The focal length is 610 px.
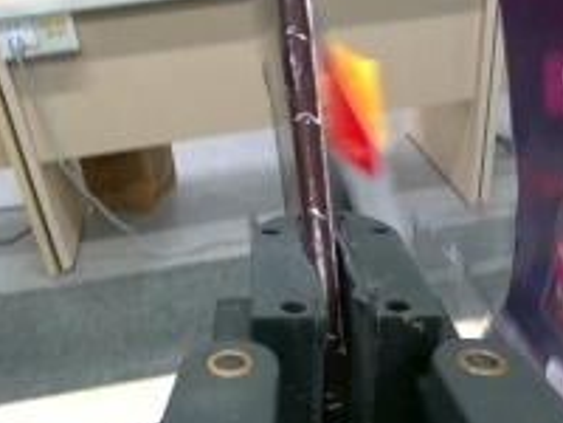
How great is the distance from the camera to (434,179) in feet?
6.269

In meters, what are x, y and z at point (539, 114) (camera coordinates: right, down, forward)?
(0.104, -0.039, 0.249)

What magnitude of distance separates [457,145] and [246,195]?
657 millimetres

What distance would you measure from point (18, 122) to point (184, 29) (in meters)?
0.448

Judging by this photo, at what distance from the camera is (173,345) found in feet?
4.453

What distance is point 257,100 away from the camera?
1.491m

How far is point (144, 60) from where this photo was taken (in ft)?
4.591

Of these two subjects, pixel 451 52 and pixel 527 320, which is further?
pixel 451 52

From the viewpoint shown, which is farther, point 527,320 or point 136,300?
point 136,300

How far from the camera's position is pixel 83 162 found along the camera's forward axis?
1829 mm

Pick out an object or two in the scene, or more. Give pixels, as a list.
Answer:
- magazine [294, 52]

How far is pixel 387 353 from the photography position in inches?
3.09

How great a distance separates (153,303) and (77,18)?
0.680m

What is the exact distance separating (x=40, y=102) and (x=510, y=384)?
149.7cm

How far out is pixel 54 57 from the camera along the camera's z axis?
136.4cm

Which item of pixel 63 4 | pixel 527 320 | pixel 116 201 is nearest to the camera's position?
pixel 527 320

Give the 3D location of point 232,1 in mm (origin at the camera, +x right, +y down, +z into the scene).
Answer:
(-110, -465, 1360)

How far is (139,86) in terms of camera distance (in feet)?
4.690
